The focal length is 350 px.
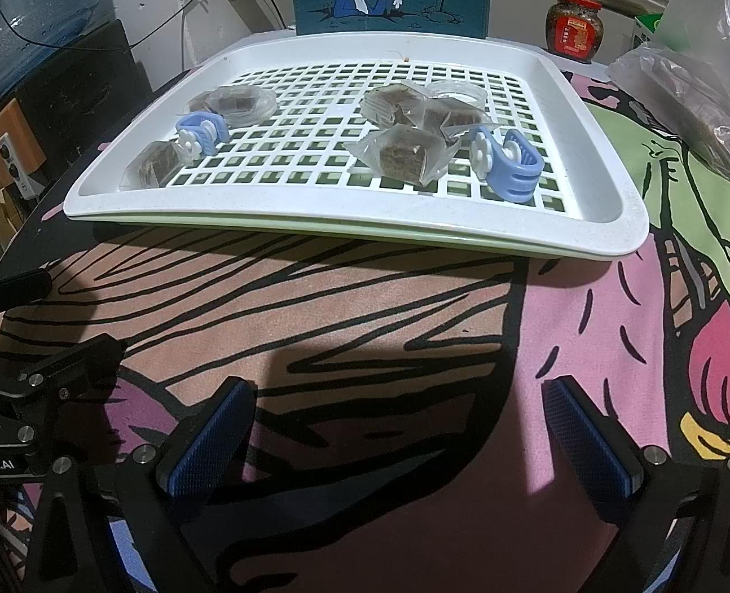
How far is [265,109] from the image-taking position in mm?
203

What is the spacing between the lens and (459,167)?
0.16m

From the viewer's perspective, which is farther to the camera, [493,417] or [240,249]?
[240,249]

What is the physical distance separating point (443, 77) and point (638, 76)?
219 millimetres

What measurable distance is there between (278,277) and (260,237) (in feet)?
0.09

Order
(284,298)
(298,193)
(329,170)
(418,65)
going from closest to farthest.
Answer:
(298,193), (284,298), (329,170), (418,65)

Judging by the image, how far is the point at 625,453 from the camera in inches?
2.27

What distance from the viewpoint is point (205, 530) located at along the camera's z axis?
8.9cm

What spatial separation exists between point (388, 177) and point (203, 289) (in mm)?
98

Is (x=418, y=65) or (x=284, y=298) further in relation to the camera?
(x=418, y=65)

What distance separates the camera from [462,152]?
0.539 ft

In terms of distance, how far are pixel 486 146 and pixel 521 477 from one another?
0.14m

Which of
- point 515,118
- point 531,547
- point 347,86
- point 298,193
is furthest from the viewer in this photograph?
point 347,86

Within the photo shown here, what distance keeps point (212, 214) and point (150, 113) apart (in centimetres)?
17.3

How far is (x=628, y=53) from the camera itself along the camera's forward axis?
0.732ft

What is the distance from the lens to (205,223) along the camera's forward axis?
0.405ft

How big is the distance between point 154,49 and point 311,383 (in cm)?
59.6

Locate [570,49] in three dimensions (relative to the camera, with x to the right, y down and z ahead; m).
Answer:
(0.268, -0.331, 0.315)

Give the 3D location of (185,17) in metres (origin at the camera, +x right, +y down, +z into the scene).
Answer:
(-0.282, -0.404, 0.336)

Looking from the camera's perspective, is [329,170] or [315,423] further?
[329,170]

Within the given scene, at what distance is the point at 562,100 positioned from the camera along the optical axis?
170 millimetres

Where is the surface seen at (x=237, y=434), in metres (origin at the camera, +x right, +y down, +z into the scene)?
(-0.041, 0.043, 0.098)

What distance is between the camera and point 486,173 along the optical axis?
5.72 inches
